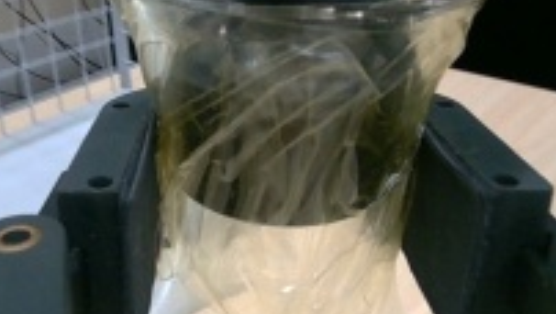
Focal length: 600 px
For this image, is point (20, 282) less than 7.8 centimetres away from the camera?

Yep.

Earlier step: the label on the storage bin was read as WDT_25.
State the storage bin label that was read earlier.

WDT_25

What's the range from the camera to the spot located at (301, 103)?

Approximately 7.0 centimetres.

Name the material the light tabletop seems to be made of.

Wood or wood-look laminate

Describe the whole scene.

Two black gripper jaws stand on either side of a transparent, yellowish, wrinkled object that looks like plastic film or a bag. A light wood-look surface lies below, with a white wire grid at the upper left and a dark area at the upper right.

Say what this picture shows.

A clear, crinkled plastic-like object with a dark area behind it sits between two black gripper jaws above a light surface.

